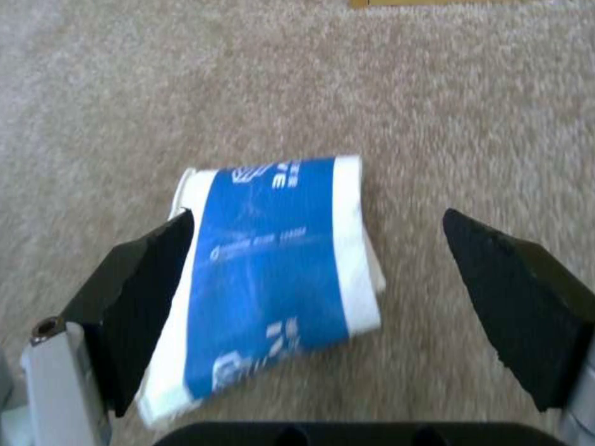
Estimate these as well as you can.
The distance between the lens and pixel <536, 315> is 8.0 centimeters.
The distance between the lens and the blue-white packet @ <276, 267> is 17.0 centimeters.
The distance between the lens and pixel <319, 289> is 16.3 centimeters.
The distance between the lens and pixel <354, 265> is 16.2 centimeters.
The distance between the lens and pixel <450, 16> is 23.7 centimeters.
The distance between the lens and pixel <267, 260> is 17.3 centimeters.
